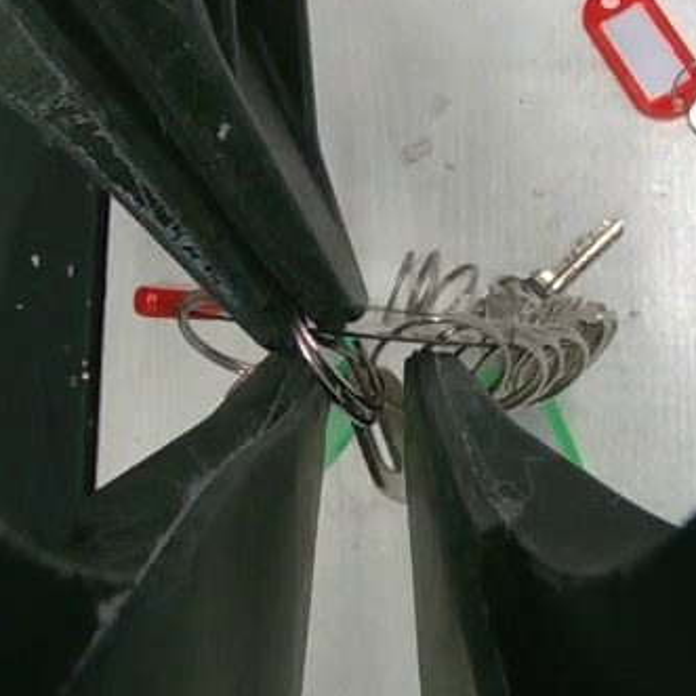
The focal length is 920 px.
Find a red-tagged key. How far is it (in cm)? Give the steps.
Pixel: (636, 38)
Edges: (613, 69), (674, 28)
Apparent size = √((674 - 613)² + (69 - 28)²) = 73 px
True size ≈ 2.2 cm
Distance = focal length × true size / apparent size = 920 × 2.2 / 73 = 27.7 cm
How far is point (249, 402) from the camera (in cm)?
11.4
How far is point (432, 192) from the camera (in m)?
0.29
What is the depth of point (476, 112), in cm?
29.2
